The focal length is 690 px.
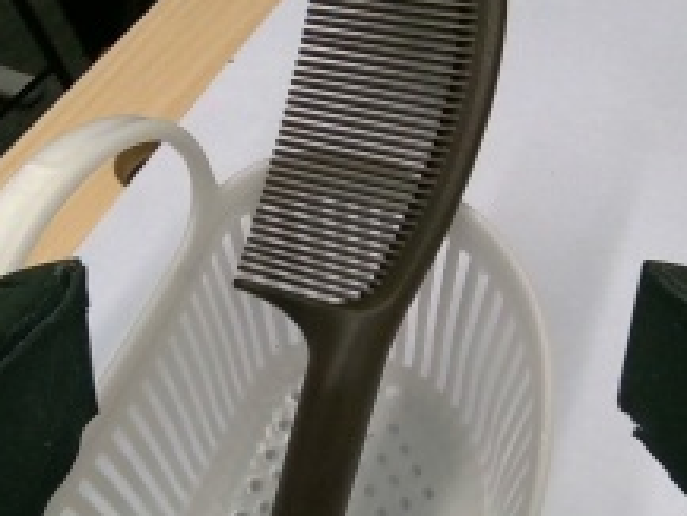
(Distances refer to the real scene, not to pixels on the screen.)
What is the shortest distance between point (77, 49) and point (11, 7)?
303mm

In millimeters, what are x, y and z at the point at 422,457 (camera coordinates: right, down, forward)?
(26, 66, 223)

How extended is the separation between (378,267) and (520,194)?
0.504ft

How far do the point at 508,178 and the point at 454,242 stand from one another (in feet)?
0.451

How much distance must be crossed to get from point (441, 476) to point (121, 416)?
109mm

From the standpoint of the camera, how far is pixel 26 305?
83 millimetres

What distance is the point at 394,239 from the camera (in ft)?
0.544

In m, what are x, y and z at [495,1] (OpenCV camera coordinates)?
(0.035, -0.058, 0.162)

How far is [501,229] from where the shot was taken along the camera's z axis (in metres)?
0.289

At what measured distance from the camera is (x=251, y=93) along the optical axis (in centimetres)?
35.2

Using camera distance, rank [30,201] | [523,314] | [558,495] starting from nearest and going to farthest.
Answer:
[30,201]
[523,314]
[558,495]

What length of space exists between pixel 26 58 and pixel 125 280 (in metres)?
1.413

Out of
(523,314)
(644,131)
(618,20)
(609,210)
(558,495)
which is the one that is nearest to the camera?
(523,314)

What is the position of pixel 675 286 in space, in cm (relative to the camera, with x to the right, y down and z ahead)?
(4.4, 0.4, 9.2)

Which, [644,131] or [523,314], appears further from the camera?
[644,131]

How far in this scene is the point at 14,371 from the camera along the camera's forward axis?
74 mm

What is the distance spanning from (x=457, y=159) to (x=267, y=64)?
0.227m

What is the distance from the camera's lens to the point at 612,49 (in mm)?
358

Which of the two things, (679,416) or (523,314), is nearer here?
(679,416)

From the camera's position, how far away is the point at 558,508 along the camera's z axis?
0.706 ft

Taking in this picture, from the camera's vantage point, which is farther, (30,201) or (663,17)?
(663,17)

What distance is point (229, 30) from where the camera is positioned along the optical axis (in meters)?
0.416

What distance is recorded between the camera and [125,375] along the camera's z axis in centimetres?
15.9
